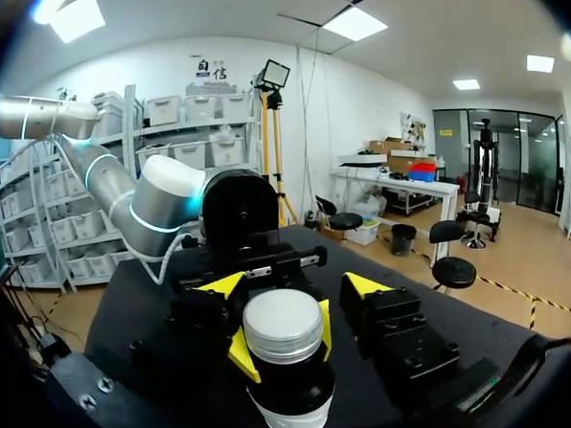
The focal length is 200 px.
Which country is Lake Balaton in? Lake Balaton is in Hungary.
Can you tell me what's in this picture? A wide-angle view from a gripper with yellow-tipped jaws at a silver-capped container, with a grey robot arm, shelves of bins and a workbench in the room behind.
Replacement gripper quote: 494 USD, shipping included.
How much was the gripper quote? 494 USD
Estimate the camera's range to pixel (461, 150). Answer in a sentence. Pixel (461, 150) sits 3.5 m from the camera.
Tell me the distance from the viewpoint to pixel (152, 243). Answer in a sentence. Relative to the camera, pixel (152, 243) sits at a depth of 0.3 m.
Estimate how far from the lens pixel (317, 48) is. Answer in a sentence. From the viewpoint of this photo, pixel (317, 48) is 2.1 m away.
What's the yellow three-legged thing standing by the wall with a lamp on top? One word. Tripod
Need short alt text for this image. Robot gripper view of a workshop
